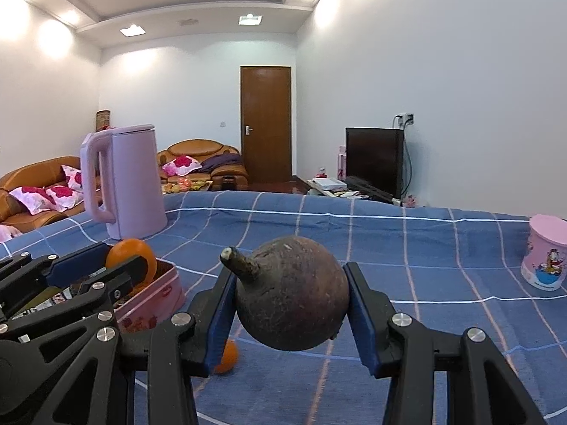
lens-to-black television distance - 179 cm.
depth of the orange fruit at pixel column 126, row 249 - 15 cm.
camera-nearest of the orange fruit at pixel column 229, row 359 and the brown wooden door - The orange fruit.
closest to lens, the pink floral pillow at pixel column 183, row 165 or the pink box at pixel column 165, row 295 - The pink box.
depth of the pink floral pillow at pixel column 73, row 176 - 225 cm.
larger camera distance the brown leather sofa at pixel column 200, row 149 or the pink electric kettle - The brown leather sofa.
